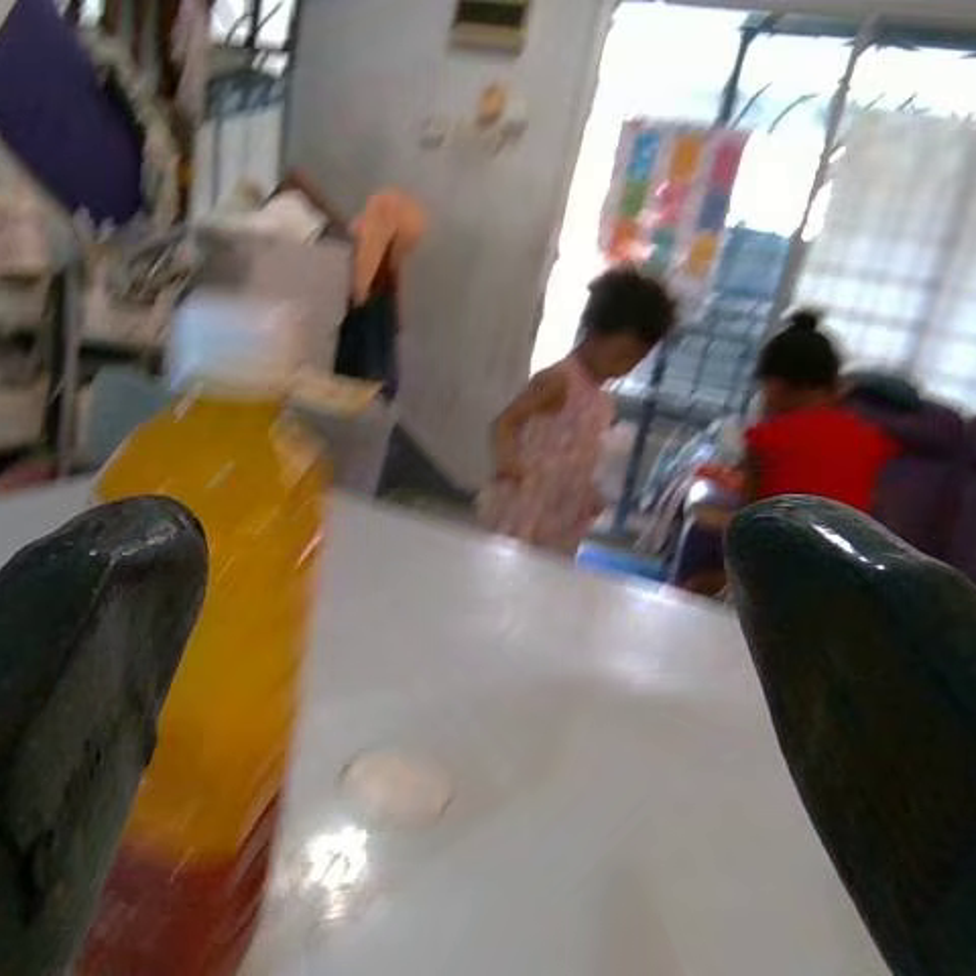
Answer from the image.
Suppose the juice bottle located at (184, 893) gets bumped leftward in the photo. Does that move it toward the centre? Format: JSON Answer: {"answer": "no"}
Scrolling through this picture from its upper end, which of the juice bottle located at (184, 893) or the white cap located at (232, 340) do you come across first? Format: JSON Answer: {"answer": "the white cap"}
